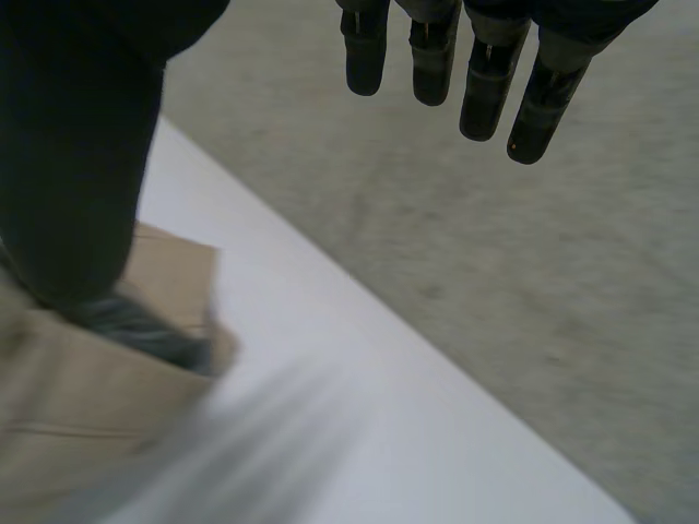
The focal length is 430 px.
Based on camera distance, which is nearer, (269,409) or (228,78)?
(269,409)

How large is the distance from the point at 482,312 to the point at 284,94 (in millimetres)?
503

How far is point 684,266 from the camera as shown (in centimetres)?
56.0

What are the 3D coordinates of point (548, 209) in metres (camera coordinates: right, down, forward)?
(0.292, -0.071, 0.616)

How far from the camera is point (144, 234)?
37.7 centimetres

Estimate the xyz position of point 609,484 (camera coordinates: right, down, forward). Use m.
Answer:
(0.394, 0.337, 0.635)

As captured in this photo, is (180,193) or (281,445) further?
(180,193)

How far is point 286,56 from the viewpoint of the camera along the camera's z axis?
0.748m

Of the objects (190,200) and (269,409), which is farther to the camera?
(190,200)

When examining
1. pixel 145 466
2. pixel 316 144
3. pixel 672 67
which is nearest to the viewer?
pixel 145 466

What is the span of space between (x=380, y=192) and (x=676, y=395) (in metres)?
0.512

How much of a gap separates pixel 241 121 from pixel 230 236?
0.823 ft

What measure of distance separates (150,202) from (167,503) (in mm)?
435

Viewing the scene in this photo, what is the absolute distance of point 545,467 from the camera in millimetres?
616

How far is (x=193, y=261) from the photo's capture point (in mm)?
383

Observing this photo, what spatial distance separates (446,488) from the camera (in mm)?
508

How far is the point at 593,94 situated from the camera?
1.882ft

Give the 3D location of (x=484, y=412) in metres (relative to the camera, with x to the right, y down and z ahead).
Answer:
(0.209, 0.232, 0.647)

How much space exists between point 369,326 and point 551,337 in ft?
0.890

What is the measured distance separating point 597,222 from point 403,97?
0.340 metres

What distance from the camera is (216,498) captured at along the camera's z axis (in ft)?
1.282

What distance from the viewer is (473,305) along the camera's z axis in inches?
26.74

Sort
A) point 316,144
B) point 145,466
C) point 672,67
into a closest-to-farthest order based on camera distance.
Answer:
point 145,466, point 672,67, point 316,144
